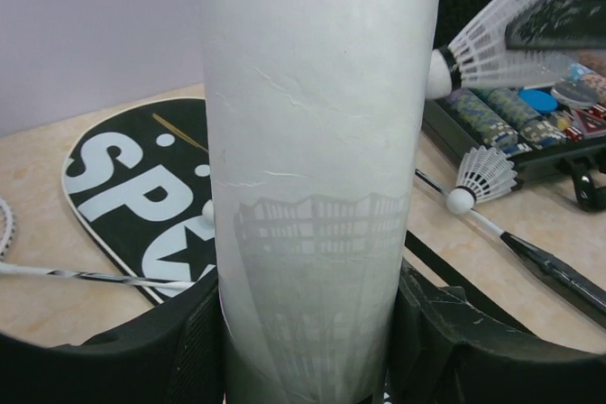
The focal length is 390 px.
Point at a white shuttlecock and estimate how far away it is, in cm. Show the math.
Location: (486, 182)
Opposite edges: (466, 155), (487, 200)
Span in the image = sqrt((487 - 466)^2 + (200 - 155)^2) = 50 px
Physical span ≈ 5.6 cm
Distance = focal length * physical span / span in the image = 390 * 5.6 / 50 = 43.7 cm
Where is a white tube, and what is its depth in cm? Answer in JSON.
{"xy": [316, 61], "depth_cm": 7.5}
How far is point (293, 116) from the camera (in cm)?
7.8
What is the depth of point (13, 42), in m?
0.45
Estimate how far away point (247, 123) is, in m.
0.08
